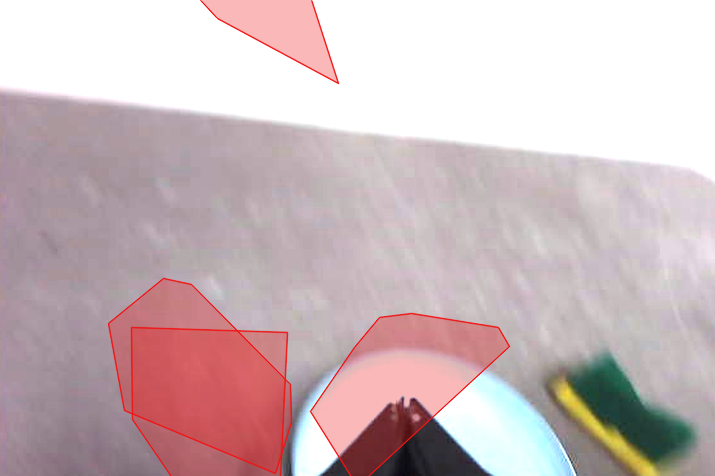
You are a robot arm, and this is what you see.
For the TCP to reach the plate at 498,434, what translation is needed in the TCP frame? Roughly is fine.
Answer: 0.07 metres right, 0.18 metres down and 0.27 metres forward.
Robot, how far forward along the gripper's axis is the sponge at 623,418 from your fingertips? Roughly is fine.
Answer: 0.30 metres more.
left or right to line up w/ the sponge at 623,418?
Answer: Right, judging by the image.
